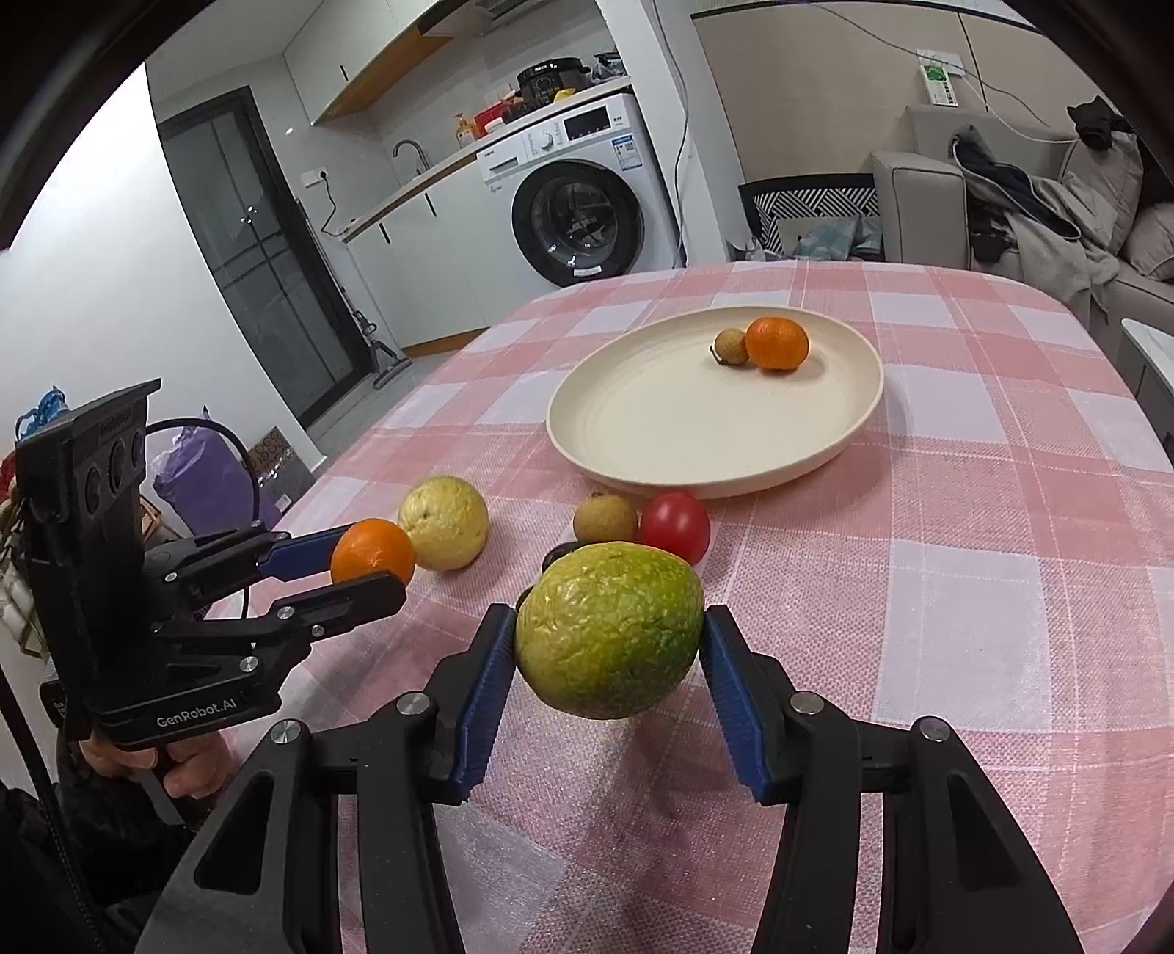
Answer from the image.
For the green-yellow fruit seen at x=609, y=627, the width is 4.4 centimeters.
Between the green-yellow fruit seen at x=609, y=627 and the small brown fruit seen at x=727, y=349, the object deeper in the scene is the small brown fruit.
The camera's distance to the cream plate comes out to 27.1 centimeters.
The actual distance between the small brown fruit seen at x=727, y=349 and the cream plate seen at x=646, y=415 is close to 7.2 centimeters.
